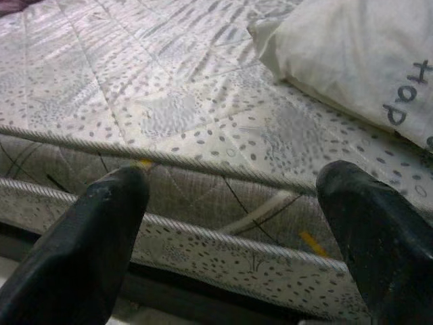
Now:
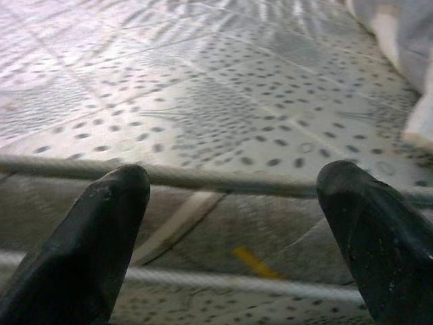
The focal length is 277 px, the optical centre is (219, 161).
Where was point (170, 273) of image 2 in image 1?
[252, 243]
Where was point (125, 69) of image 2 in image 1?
[222, 88]
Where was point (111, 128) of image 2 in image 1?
[219, 138]
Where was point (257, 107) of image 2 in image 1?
[325, 132]
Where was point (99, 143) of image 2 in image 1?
[213, 149]
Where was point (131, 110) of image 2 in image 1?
[231, 125]
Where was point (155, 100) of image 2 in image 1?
[247, 118]
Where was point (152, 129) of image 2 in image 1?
[248, 142]
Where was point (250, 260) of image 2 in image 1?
[311, 241]
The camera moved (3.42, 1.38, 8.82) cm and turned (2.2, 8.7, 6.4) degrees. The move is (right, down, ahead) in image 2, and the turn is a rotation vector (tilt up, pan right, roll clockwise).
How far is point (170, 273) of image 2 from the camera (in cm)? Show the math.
Match in image 1: (252, 243)
Lens distortion: small
Without the rotation = (252, 243) rotated by (-2.2, -8.7, -6.4) degrees = (220, 252)
Shift in x = 220 - 170 = 50 px
Pixels from centre = 220 - 219 = 1 px
Depth = (focal length * move right - pixels from centre * move ahead) / shift = (277 * 3.42 - 1 * 8.82) / 50 = (947.34 - 8.82) / 50 = 938.52 / 50 = 18.8 cm
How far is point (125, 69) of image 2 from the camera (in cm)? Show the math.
Match in image 1: (222, 88)
Lens distortion: small
Without the rotation = (222, 88) rotated by (-2.2, -8.7, -6.4) degrees = (172, 101)
Shift in x = 172 - 125 = 47 px
Pixels from centre = 172 - 219 = -47 px
Depth = (focal length * move right - pixels from centre * move ahead) / shift = (277 * 3.42 - (-47) * 8.82) / 47 = (947.34 - (-414.54)) / 47 = 1361.88 / 47 = 29.0 cm
